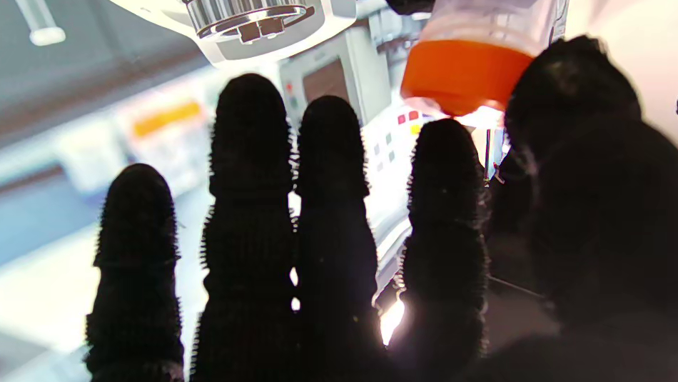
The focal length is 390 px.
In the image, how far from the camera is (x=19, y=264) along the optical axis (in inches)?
18.66

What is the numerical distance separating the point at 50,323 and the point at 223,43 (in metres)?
0.498

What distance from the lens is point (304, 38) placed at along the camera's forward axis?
2.729 feet

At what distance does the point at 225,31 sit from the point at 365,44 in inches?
19.15

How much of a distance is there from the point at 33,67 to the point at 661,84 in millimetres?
3910

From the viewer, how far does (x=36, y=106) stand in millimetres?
464

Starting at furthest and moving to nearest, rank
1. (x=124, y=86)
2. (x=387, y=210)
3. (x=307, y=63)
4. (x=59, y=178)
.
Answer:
(x=387, y=210) → (x=307, y=63) → (x=124, y=86) → (x=59, y=178)

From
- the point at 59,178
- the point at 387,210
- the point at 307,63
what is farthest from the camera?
the point at 387,210

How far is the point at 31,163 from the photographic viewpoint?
0.468 m

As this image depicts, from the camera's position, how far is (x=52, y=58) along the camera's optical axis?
0.469 metres

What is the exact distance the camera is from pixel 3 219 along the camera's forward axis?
1.494 ft

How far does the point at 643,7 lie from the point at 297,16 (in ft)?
10.949

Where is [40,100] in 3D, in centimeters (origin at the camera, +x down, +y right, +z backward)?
(-11.3, -37.1, -46.5)

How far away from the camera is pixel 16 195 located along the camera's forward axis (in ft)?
1.515

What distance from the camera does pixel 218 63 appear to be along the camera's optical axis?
25.89 inches

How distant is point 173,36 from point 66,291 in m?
0.399

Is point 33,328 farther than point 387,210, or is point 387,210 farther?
point 387,210

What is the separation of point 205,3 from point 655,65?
11.891 ft

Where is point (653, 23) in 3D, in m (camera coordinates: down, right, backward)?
(-1.237, 2.324, -2.963)

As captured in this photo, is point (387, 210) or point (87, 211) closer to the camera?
point (87, 211)

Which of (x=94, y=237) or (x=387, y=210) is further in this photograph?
(x=387, y=210)

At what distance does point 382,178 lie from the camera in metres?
1.244

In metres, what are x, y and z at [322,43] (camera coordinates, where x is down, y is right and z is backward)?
(-0.341, -0.038, -0.902)
